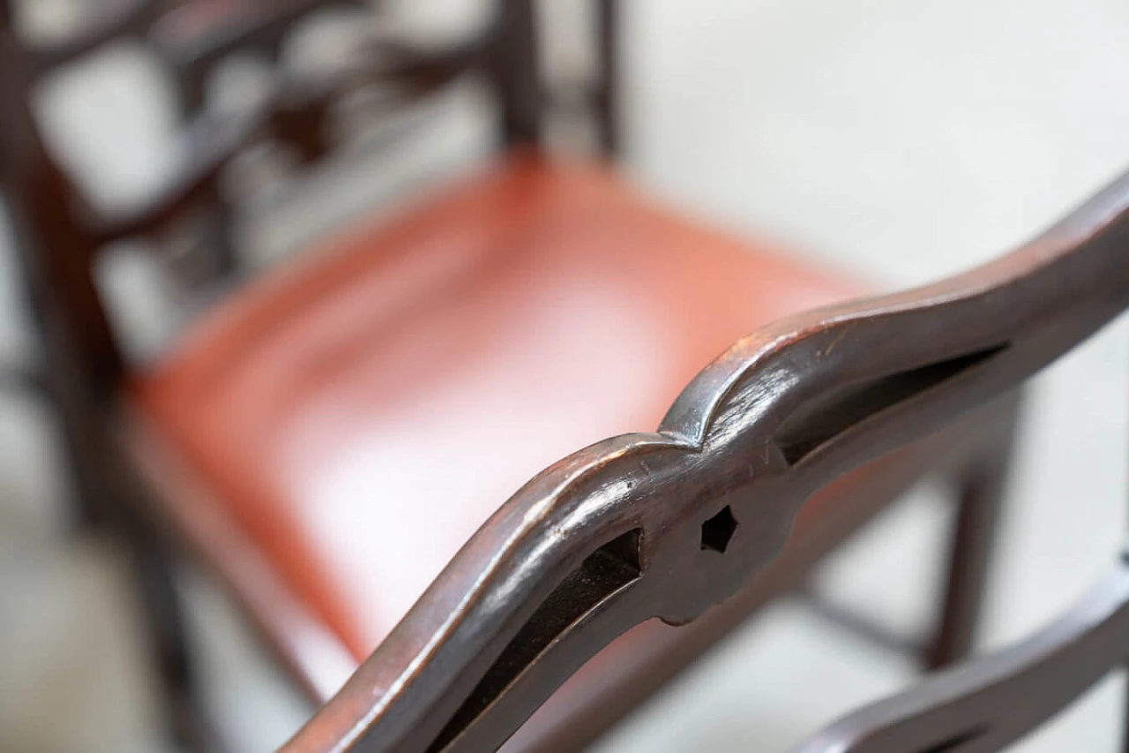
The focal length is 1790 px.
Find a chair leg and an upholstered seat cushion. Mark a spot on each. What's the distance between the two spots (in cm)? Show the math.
Chair leg: at (972, 546), depth ≈ 132.5 cm
Upholstered seat cushion: at (450, 370), depth ≈ 127.1 cm
Gap in the image plane ≈ 40.5 cm
Depth gap = 132.5 - 127.1 = 5.4 cm
Total distance = √(gap in the image plane² + depth gap²) = √(40.5² + 5.4²) = 40.9 cm
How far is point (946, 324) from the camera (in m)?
0.814
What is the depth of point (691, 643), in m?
1.130
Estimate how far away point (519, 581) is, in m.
0.747
